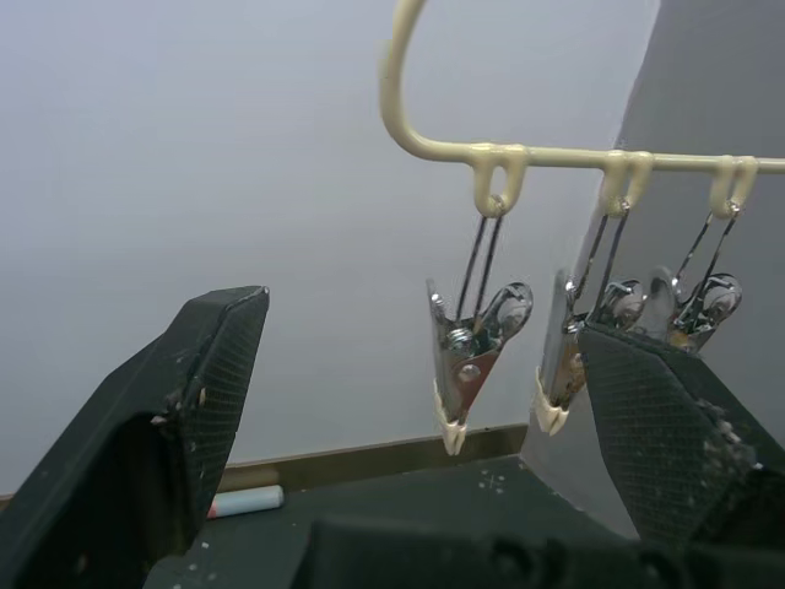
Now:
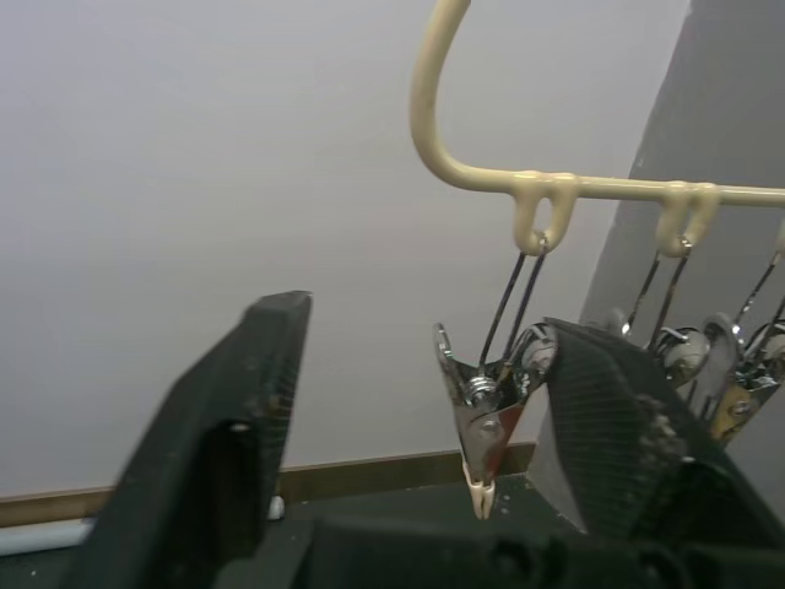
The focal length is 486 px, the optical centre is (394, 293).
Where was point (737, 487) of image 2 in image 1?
on the gripper
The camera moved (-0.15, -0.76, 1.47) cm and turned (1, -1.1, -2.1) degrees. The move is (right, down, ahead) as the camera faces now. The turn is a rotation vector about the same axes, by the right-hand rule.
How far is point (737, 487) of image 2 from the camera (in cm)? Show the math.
Same point in image 1: it moves with the camera, so can't triangulate
Estimated depth ~ 6.3 cm
